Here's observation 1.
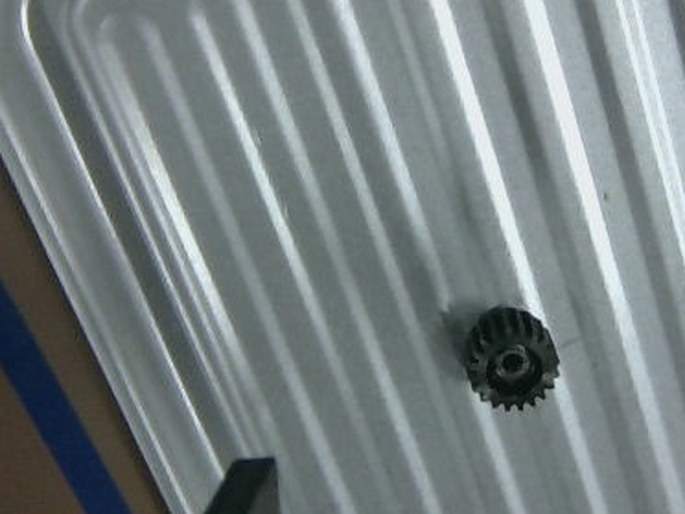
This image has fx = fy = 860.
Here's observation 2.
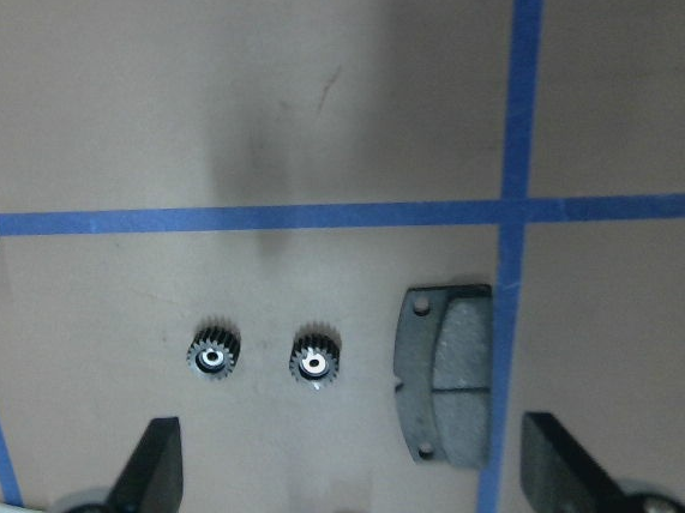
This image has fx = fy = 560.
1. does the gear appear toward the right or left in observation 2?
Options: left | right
left
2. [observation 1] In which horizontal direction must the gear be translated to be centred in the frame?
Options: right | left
left
